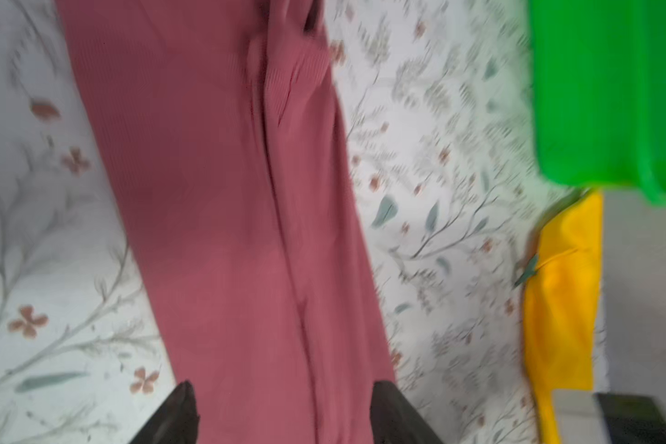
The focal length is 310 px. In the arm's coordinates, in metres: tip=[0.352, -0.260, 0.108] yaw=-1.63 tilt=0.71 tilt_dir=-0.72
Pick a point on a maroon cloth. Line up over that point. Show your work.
Maroon cloth: at (196, 36)
Going straight down, the gripper lands at: (218, 328)
Gap right in the picture: about -0.016 m
Gap up in the picture: about 0.156 m
Picture right, in the arm's axes = (cos(yaw), sin(yaw)) = (cos(-1.63), sin(-1.63)) = (-0.059, -0.998)
Picture up, in the arm's axes = (-sin(yaw), cos(yaw)) = (0.998, -0.059)
Move = gap right * picture right + gap up * picture up = -0.016 * (-0.059, -0.998) + 0.156 * (0.998, -0.059) = (0.157, 0.007) m
Goal = tip + move = (0.352, -0.260) + (0.157, 0.007) = (0.509, -0.253) m
Length of the move = sqrt(0.157^2 + 0.007^2) = 0.157 m
Lined up to begin with (within 0.02 m)? 0.157 >= 0.02, so no
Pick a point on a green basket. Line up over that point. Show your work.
Green basket: at (621, 93)
Going straight down, the gripper lands at: (218, 328)
Gap right in the picture: about 0.384 m
Gap up in the picture: about 0.186 m
Picture right, in the arm's axes = (cos(yaw), sin(yaw)) = (cos(-1.63), sin(-1.63)) = (-0.059, -0.998)
Picture up, in the arm's axes = (-sin(yaw), cos(yaw)) = (0.998, -0.059)
Move = gap right * picture right + gap up * picture up = 0.384 * (-0.059, -0.998) + 0.186 * (0.998, -0.059) = (0.163, -0.394) m
Goal = tip + move = (0.352, -0.260) + (0.163, -0.394) = (0.515, -0.654) m
Length of the move = sqrt(0.163^2 + (-0.394)^2) = 0.426 m
Lined up to begin with (within 0.02 m)? 0.426 >= 0.02, so no
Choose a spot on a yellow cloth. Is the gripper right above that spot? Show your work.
Yellow cloth: at (563, 286)
Going straight down, the gripper lands at: (218, 328)
Gap right in the picture: about 0.379 m
Gap up in the picture: about 0.002 m
Picture right, in the arm's axes = (cos(yaw), sin(yaw)) = (cos(-1.63), sin(-1.63)) = (-0.059, -0.998)
Picture up, in the arm's axes = (-sin(yaw), cos(yaw)) = (0.998, -0.059)
Move = gap right * picture right + gap up * picture up = 0.379 * (-0.059, -0.998) + 0.002 * (0.998, -0.059) = (-0.020, -0.378) m
Goal = tip + move = (0.352, -0.260) + (-0.020, -0.378) = (0.332, -0.638) m
Length of the move = sqrt((-0.020)^2 + (-0.378)^2) = 0.379 m
Lined up (within 0.02 m)? 0.379 >= 0.02, so no
